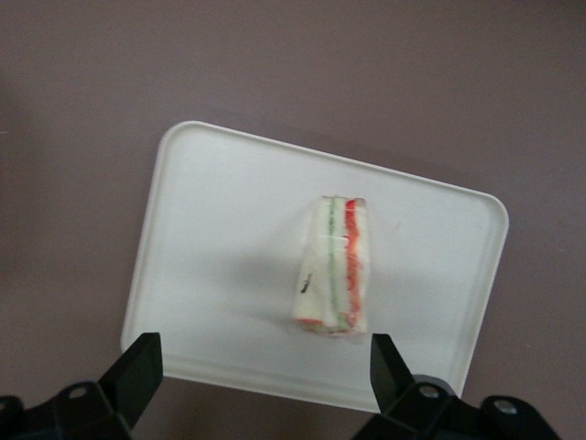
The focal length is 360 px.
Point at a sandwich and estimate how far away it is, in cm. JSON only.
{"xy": [334, 266], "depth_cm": 35.7}
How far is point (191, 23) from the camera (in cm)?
35.5
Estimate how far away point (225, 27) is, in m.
0.357
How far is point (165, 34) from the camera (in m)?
0.354
